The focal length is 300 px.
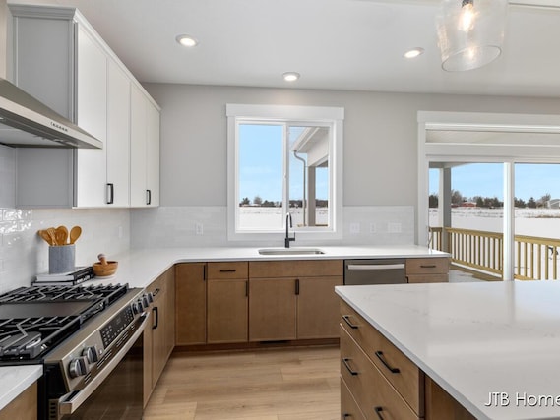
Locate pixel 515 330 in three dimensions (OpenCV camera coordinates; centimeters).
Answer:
(78, 40, 104)

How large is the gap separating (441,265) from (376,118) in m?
1.75

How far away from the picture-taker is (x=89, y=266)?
82.2 inches

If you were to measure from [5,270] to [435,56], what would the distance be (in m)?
3.50

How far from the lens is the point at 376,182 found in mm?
3573

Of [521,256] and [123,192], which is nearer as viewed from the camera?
[123,192]

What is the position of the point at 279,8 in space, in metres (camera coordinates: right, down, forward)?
(-0.01, -1.36, 2.05)

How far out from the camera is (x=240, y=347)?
2796 mm

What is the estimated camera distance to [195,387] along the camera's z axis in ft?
7.28

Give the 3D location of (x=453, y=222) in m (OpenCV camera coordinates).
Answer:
(2.09, 0.15, 3.76)

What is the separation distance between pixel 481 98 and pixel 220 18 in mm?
3236

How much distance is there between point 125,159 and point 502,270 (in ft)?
14.6

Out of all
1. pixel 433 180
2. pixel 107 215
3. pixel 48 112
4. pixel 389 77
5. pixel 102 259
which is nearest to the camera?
pixel 48 112

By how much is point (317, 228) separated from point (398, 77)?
180 cm

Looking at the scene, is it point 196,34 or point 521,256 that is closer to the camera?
point 196,34

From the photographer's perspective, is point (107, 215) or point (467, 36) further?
point (107, 215)

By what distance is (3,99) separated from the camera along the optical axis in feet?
2.99

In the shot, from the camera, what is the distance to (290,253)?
328cm

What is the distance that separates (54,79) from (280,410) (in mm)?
2376

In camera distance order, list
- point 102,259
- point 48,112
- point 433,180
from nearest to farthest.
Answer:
point 48,112
point 102,259
point 433,180

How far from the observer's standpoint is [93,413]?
109cm

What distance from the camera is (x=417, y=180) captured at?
143 inches

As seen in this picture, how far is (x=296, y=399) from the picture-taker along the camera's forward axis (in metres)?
2.10
